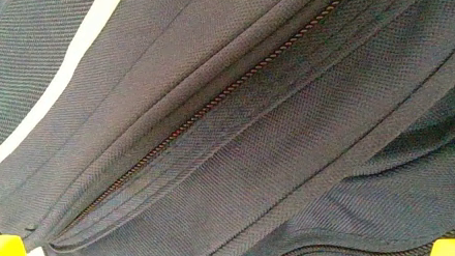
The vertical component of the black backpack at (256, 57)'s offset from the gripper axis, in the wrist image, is three centimetres up.
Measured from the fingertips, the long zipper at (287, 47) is five centimetres away.
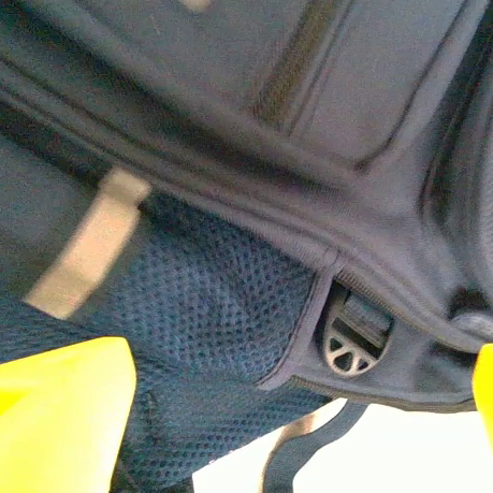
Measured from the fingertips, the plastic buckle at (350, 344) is seven centimetres away.
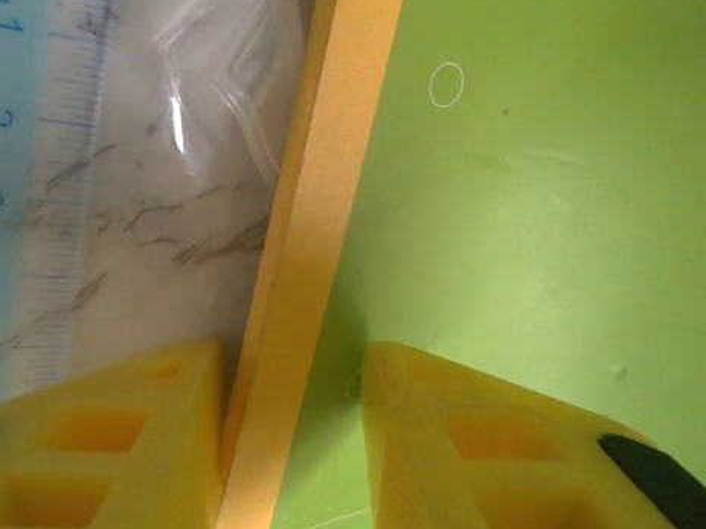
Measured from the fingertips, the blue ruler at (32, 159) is five centimetres away.
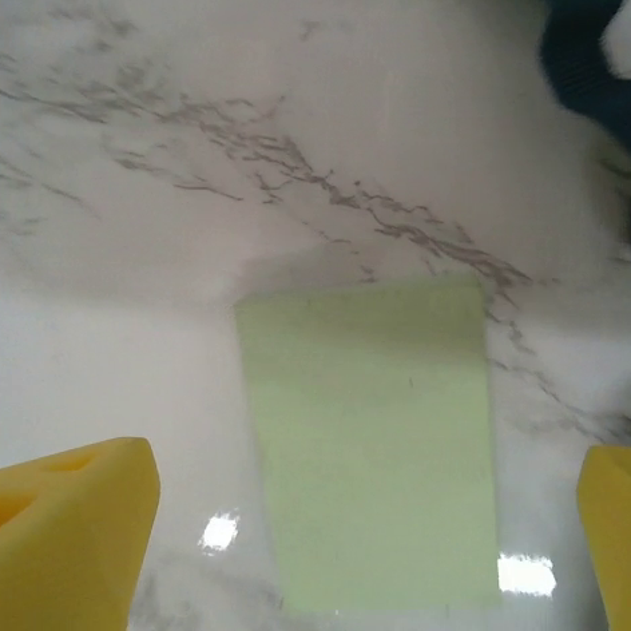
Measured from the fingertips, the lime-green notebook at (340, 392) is three centimetres away.
